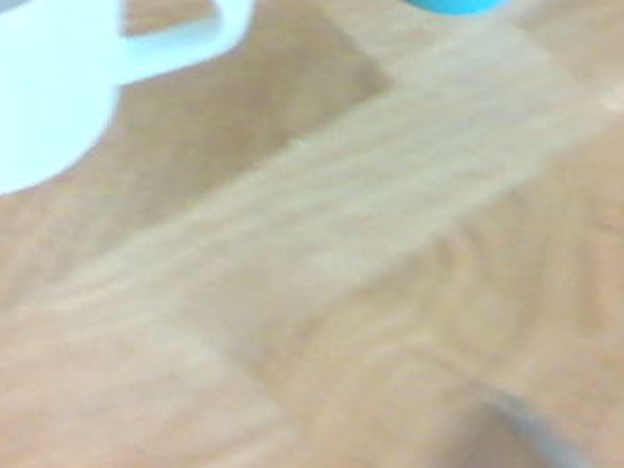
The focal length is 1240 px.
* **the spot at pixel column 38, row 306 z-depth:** 34.2 centimetres.
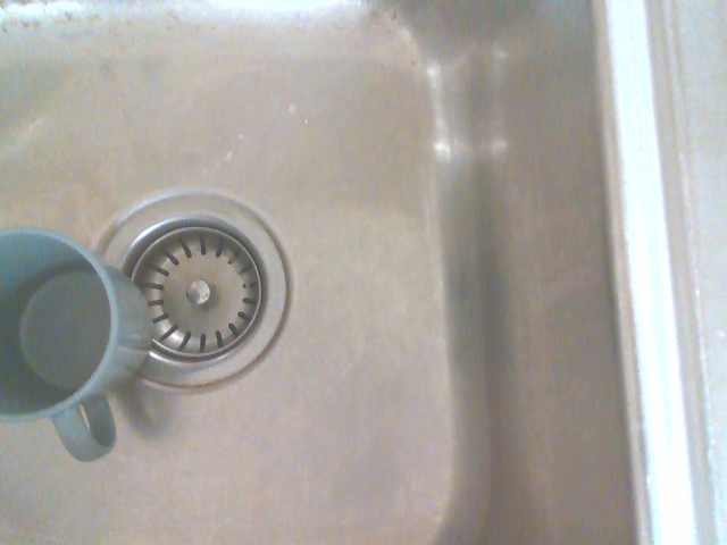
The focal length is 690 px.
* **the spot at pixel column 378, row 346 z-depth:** 30.2 centimetres.
